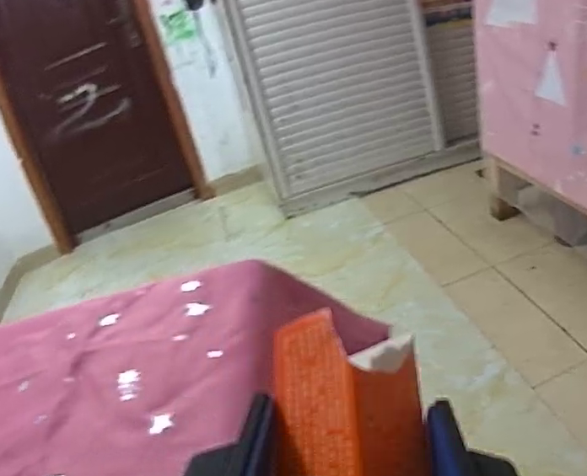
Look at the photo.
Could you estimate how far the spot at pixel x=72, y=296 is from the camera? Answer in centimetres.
216.3 centimetres.
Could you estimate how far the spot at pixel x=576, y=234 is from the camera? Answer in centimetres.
142.3 centimetres.
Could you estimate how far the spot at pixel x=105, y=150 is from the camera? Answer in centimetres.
255.3 centimetres.
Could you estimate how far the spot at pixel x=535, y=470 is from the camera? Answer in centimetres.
88.4 centimetres.
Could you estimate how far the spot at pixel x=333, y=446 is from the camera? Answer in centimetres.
9.7 centimetres.
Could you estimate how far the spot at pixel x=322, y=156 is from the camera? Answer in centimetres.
214.2 centimetres.
